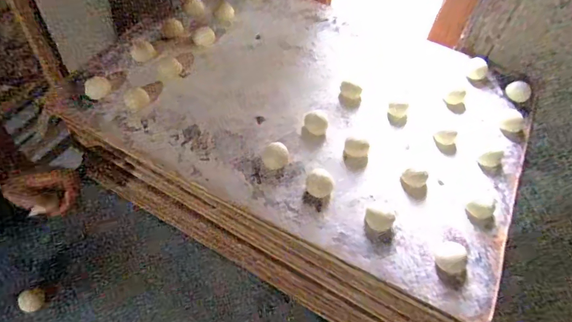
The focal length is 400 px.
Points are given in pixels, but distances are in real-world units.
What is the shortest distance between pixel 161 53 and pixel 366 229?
15.75 inches

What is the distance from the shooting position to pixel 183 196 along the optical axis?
57.0cm

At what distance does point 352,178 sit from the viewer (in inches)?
20.03

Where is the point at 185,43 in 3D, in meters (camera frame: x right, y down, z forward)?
(-0.157, -0.183, 0.624)

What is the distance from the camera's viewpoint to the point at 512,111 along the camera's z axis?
1.912 feet

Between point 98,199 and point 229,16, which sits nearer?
point 98,199

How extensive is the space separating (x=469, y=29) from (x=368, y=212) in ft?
1.294

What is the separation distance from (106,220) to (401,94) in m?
0.482

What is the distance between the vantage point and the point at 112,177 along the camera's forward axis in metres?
0.608

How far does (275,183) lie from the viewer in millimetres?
496

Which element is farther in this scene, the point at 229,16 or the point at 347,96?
the point at 229,16

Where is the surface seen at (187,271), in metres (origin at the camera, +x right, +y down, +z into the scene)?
(-0.148, 0.166, 0.608)

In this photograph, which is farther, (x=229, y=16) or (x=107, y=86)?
(x=229, y=16)

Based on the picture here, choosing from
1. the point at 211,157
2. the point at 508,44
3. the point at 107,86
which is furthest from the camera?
the point at 508,44

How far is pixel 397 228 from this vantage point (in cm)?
46.9

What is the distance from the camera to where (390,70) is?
63.7 cm

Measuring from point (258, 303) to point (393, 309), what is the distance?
0.671ft

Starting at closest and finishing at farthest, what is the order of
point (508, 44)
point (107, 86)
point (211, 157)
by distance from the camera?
point (211, 157) → point (107, 86) → point (508, 44)

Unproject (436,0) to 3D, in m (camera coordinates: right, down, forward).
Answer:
(0.276, -0.294, 0.731)

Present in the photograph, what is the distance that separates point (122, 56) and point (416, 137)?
17.45 inches

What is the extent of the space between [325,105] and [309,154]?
0.300 ft

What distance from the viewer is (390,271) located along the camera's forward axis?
44.1cm

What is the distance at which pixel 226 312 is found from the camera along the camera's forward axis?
1.924ft
